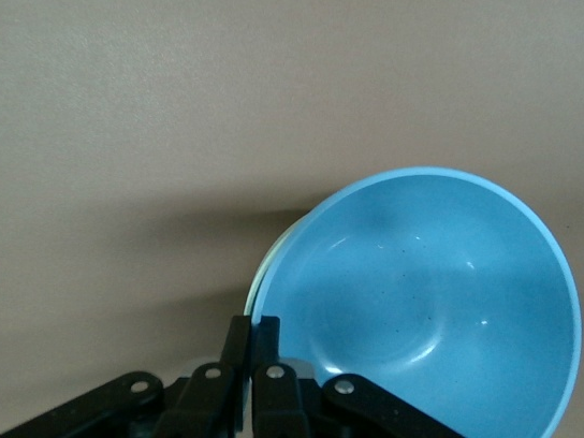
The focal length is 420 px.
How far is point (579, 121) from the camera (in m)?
0.278
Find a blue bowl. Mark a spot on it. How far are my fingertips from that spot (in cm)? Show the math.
Where the fingertips would meet: at (254, 342), depth: about 16.4 cm
Blue bowl: at (421, 282), depth: about 19.8 cm
Ahead = object depth - fingertip depth = 19.8 - 16.4 = 3.4 cm
Right of the fingertips: about 7.8 cm
Down from the fingertips: about -1.5 cm
Straight-line distance = sqrt(ahead^2 + right^2 + down^2) = sqrt(3.4^2 + 7.8^2 + (-1.5)^2) = 8.6 cm
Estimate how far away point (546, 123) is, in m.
0.274
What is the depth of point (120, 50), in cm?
22.1
